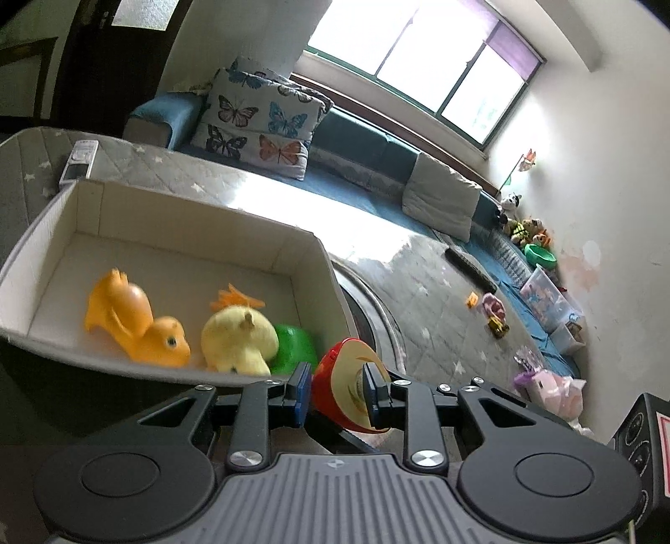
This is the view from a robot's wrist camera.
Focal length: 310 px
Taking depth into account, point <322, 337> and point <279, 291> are 87 mm apart.
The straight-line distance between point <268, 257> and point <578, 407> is 576 mm.
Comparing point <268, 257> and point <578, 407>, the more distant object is point <578, 407>.
